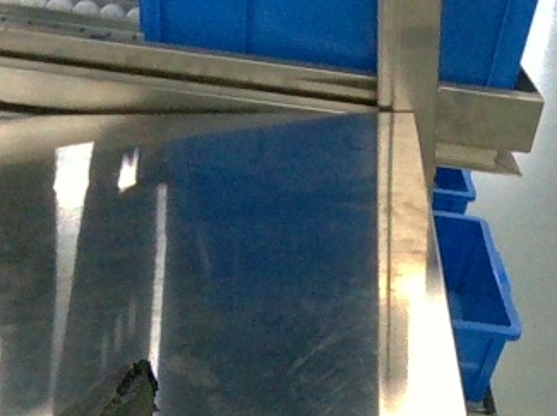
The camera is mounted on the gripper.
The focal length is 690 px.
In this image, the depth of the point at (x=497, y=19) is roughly 0.765 m.
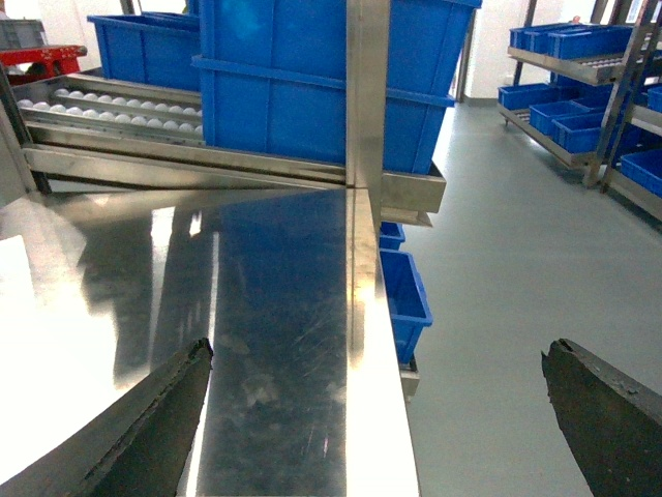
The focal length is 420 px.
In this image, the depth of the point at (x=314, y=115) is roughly 0.776 m.
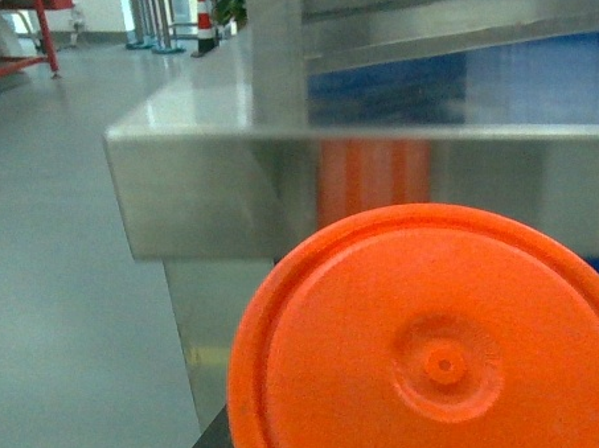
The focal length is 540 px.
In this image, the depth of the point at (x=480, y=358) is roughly 0.060 m.
